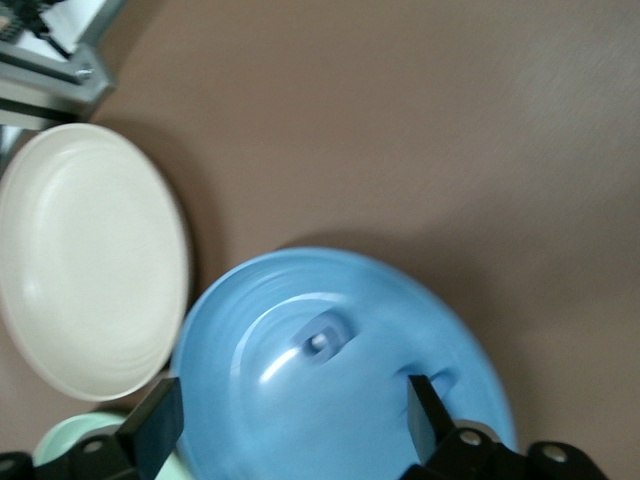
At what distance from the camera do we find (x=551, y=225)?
0.601 ft

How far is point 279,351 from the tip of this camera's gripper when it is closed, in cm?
8.3

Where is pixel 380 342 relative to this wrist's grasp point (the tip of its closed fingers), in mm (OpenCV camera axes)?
(43, -4, 52)

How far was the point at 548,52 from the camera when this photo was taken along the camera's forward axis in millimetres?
178

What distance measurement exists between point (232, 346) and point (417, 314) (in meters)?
0.12

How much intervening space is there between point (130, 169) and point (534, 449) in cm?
28.1

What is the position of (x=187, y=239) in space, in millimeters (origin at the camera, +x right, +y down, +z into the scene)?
(-89, -1, 254)

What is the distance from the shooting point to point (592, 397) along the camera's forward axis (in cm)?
18.2

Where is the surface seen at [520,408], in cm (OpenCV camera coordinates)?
(10.0, 8.5, 19.4)

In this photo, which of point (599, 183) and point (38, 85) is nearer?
point (599, 183)

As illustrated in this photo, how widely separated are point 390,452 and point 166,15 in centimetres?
31.2

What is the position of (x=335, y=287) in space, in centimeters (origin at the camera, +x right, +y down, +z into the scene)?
(0.7, 2.6, 22.3)

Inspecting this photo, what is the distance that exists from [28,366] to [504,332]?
0.40 meters

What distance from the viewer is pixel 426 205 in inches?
8.05

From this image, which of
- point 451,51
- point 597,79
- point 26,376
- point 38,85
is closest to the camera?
point 597,79

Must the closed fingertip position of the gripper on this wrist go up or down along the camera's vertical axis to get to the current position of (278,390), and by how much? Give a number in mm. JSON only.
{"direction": "down", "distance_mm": 36}

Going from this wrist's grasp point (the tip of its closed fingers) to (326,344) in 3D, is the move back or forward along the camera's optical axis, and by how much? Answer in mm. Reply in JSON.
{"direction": "forward", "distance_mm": 64}

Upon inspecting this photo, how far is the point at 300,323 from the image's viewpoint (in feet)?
0.76

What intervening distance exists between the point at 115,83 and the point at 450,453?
311 millimetres

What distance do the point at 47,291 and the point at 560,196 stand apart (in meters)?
0.39

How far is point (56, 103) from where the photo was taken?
0.918 ft

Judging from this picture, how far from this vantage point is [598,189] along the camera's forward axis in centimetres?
17.5

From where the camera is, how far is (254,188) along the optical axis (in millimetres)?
244

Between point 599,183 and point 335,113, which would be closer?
point 599,183

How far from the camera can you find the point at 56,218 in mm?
318

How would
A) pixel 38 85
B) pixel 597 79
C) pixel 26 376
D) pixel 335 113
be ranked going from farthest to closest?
pixel 26 376, pixel 38 85, pixel 335 113, pixel 597 79

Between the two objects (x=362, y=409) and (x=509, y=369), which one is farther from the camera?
(x=362, y=409)
